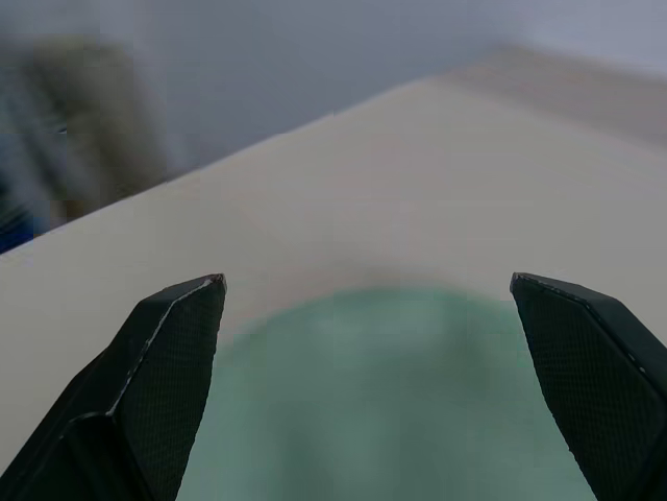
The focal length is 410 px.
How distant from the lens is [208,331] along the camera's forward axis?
0.300 feet

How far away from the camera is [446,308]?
0.188 metres

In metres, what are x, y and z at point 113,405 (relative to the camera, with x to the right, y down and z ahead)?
(-0.031, 0.021, 0.056)

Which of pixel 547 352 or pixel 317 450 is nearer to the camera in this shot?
pixel 547 352

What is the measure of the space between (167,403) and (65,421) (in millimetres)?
16

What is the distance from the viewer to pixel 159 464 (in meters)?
0.065

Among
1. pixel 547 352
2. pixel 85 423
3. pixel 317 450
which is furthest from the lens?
pixel 317 450

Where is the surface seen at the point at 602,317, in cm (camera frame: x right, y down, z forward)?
(4.6, 1.1, 7.0)

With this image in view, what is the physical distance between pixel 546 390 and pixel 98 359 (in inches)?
3.42

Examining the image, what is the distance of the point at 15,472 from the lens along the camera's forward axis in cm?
5.2

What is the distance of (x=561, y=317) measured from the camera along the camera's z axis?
0.081 meters

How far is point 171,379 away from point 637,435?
0.074 m

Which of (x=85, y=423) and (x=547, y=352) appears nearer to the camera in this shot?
(x=85, y=423)

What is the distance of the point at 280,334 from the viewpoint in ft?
0.584

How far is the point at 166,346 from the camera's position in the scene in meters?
0.069

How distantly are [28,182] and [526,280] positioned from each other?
3.387 feet

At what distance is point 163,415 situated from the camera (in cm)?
6.7

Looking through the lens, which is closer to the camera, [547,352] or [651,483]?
[651,483]

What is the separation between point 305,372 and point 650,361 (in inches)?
4.90

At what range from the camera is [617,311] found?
7.1 cm

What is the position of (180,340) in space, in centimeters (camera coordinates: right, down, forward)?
(-2.8, 1.6, 7.5)

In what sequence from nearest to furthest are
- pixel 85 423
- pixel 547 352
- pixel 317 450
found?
pixel 85 423 → pixel 547 352 → pixel 317 450
